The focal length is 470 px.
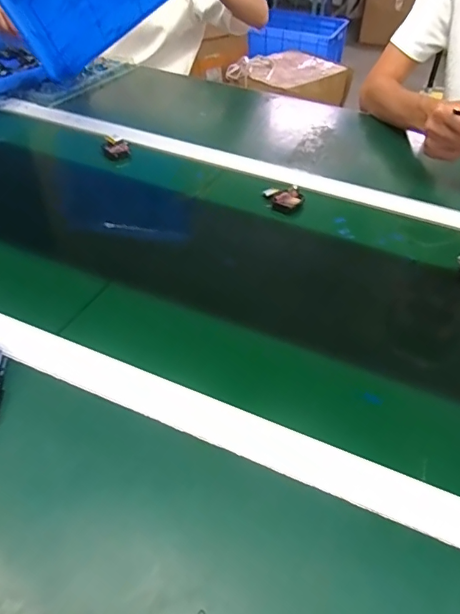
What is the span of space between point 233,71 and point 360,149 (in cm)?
170.9

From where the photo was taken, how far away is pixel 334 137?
814mm

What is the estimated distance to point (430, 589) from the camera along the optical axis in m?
0.316

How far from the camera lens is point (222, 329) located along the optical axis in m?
0.493

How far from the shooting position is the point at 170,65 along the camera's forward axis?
3.935 ft

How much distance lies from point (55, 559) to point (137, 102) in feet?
3.139

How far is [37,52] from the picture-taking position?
32.44 inches

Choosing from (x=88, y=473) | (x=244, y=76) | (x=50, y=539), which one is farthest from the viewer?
(x=244, y=76)

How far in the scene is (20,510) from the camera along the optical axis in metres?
0.357

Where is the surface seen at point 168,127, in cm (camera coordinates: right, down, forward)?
(-14.0, -41.3, 111.7)

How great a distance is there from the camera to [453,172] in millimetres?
856

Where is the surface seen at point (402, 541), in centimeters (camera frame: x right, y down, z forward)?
(12.8, 17.3, 33.7)

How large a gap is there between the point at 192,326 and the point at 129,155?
391mm

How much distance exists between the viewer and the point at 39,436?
1.325 ft

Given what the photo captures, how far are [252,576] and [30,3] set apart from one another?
0.816 metres

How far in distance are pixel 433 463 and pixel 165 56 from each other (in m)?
1.121

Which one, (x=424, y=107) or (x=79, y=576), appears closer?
(x=79, y=576)

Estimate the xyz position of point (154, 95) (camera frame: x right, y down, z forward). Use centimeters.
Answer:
(-16.3, -46.3, 106.5)

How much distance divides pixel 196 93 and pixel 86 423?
0.891m

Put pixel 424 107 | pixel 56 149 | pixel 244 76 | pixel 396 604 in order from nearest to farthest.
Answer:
pixel 396 604, pixel 424 107, pixel 56 149, pixel 244 76

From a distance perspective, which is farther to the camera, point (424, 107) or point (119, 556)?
point (424, 107)

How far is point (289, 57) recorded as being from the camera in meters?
2.385

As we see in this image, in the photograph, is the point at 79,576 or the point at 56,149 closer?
the point at 79,576
